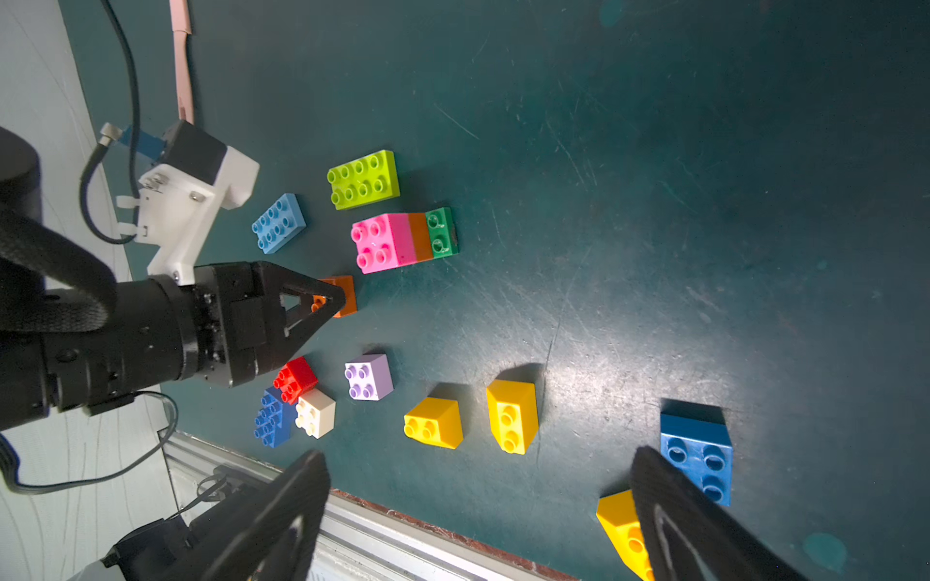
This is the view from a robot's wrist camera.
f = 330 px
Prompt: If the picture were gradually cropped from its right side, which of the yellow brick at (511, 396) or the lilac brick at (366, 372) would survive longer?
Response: The lilac brick.

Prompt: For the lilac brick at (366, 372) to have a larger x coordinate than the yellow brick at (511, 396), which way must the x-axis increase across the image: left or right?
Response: Left.

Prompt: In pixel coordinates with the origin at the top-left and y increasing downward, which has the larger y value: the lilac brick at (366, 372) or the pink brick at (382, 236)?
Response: The lilac brick.

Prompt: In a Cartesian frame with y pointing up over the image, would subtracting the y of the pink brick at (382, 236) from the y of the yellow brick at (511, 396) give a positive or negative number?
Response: Negative.

